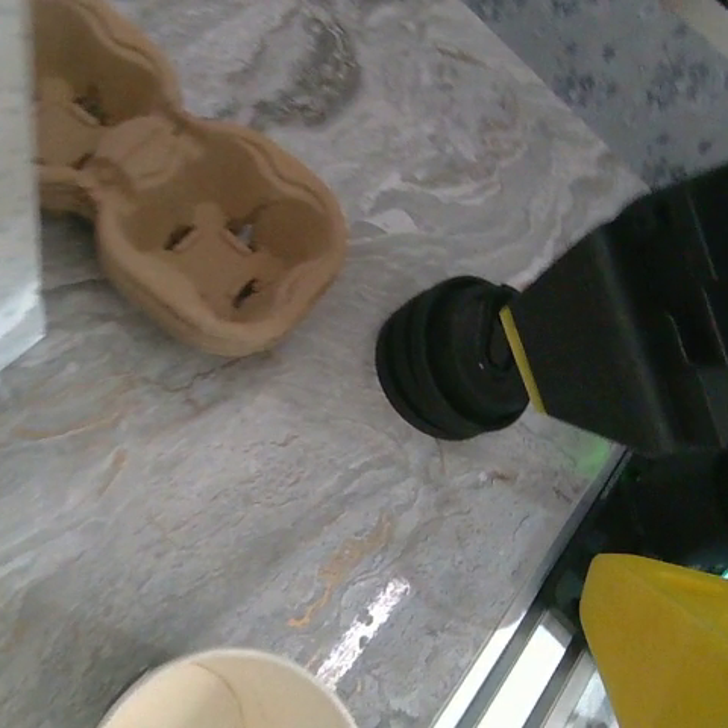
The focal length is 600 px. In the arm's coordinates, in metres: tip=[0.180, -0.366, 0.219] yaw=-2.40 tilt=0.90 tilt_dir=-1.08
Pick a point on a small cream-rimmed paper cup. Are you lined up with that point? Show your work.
Small cream-rimmed paper cup: pixel (217, 689)
Going straight down, the gripper lands at: (151, 611)
Offset right in the picture: about 0.031 m
Offset up in the picture: about -0.033 m
Picture right, in the arm's axes = (cos(yaw), sin(yaw)) = (cos(-2.40), sin(-2.40)) = (-0.737, -0.675)
Picture up, in the arm's axes = (-sin(yaw), cos(yaw)) = (0.675, -0.737)
Move = offset right * picture right + offset up * picture up = 0.031 * (-0.737, -0.675) + (-0.033) * (0.675, -0.737) = (-0.045, 0.003) m
Target = tip + move = (0.180, -0.366) + (-0.045, 0.003) = (0.135, -0.363) m
Distance to move = sqrt((-0.045)^2 + 0.003^2) = 0.045 m
Lined up (within 0.02 m)? 0.045 >= 0.02, so no
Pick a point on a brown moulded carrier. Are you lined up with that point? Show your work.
Brown moulded carrier: pixel (225, 235)
Going straight down, the gripper lands at: (151, 611)
Offset right in the picture: about 0.019 m
Offset up in the picture: about 0.187 m
Picture right, in the arm's axes = (cos(yaw), sin(yaw)) = (cos(-2.40), sin(-2.40)) = (-0.737, -0.675)
Picture up, in the arm's axes = (-sin(yaw), cos(yaw)) = (0.675, -0.737)
Move = offset right * picture right + offset up * picture up = 0.019 * (-0.737, -0.675) + 0.187 * (0.675, -0.737) = (0.112, -0.151) m
Target = tip + move = (0.180, -0.366) + (0.112, -0.151) = (0.292, -0.517) m
Distance to move = sqrt(0.112^2 + (-0.151)^2) = 0.188 m
Lined up (within 0.02 m)? 0.188 >= 0.02, so no
